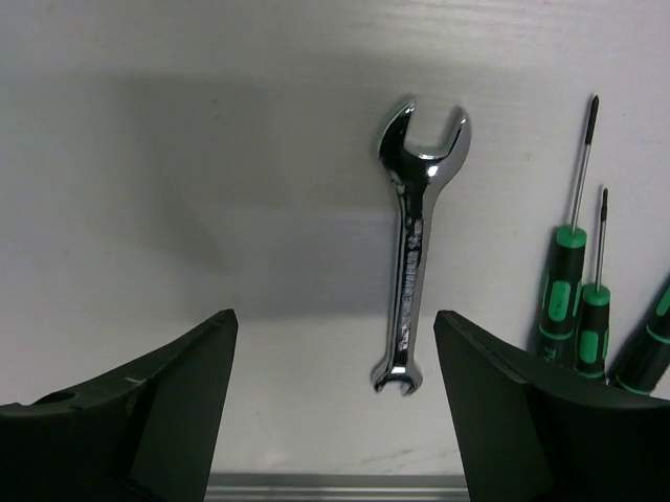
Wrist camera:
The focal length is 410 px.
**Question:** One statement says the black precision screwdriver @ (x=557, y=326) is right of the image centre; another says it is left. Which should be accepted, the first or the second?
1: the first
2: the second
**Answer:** 1

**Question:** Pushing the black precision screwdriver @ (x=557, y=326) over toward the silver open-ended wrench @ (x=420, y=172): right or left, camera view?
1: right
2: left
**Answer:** 2

